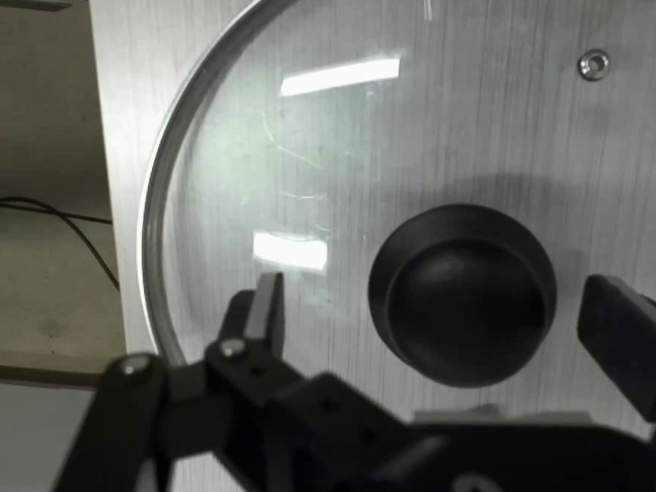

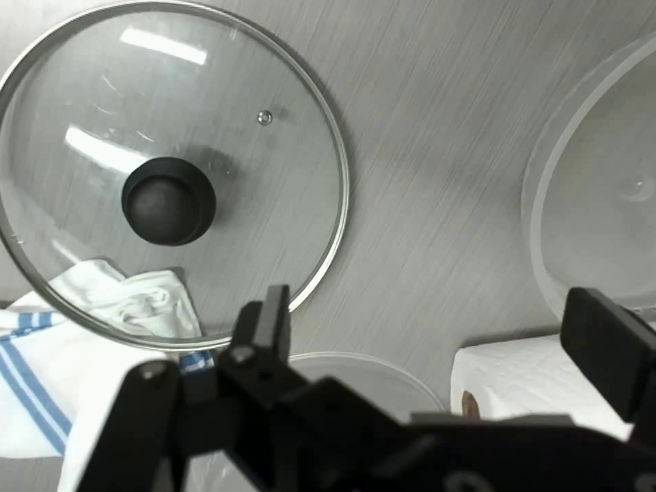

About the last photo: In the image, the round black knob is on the left.
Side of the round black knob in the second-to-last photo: right.
